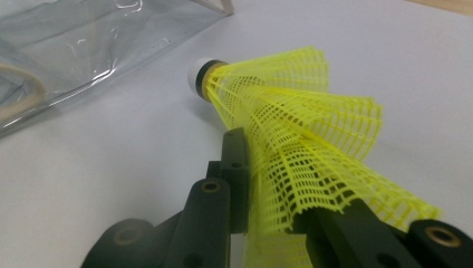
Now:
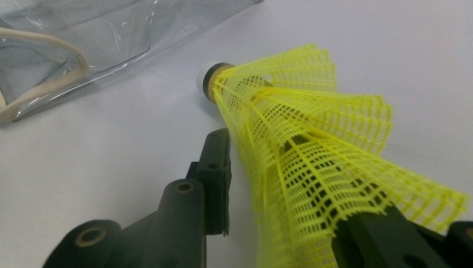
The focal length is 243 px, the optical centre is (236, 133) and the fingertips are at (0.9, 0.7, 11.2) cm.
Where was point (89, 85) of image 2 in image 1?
[49, 109]
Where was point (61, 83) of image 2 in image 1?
[16, 109]
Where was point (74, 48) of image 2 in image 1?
[27, 73]
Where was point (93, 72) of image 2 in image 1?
[52, 95]
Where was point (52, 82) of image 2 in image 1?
[7, 107]
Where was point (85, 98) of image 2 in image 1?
[43, 124]
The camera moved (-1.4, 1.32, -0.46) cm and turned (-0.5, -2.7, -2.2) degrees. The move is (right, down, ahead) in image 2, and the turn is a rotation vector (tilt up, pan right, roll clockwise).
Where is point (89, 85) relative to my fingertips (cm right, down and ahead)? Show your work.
Match in image 1: (49, 109)
Lens distortion: small
With the camera's turn undone = (49, 109) rotated by (0.5, 2.7, 2.2) degrees = (67, 101)
Disparity in x = 67 - 89 = -22 px
Pixels from centre = 67 - 236 = -169 px
Depth = (focal length * move right - pixels from centre * move ahead) / disparity = (243 * (-1.4) - (-169) * (-0.46)) / (-22) = (-340.2 - 77.74) / (-22) = -417.94 / (-22) = 19.0 cm
Right of the camera = (x - centre x) * depth / focal length = (89 - 236) * 19.0 / 243 = -11.5 cm
Down from the camera = (y - centre y) * depth / focal length = (85 - 133) * 19.0 / 243 = -3.8 cm
Offset = (right, down, depth) - fingertips = (-11.5, -3.8, 19.0) - (0.9, 0.7, 11.2) = (-12.4, -4.5, 7.8) cm
Between the fingers? no
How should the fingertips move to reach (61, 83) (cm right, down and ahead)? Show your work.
Match in image 1: (16, 109)
Lens distortion: small
With the camera's turn undone = (16, 109) rotated by (0.5, 2.7, 2.2) degrees = (37, 100)
Disparity in x = 37 - 61 = -24 px
Pixels from centre = 37 - 236 = -199 px
Depth = (focal length * move right - pixels from centre * move ahead) / disparity = (243 * (-1.4) - (-199) * (-0.46)) / (-24) = (-340.2 - 91.54) / (-24) = -431.74 / (-24) = 18.0 cm
Right of the camera = (x - centre x) * depth / focal length = (61 - 236) * 18.0 / 243 = -13.0 cm
Down from the camera = (y - centre y) * depth / focal length = (83 - 133) * 18.0 / 243 = -3.7 cm
Offset = (right, down, depth) - fingertips = (-13.0, -3.7, 18.0) - (0.9, 0.7, 11.2) = (-13.9, -4.4, 6.8) cm
Between the fingers? no
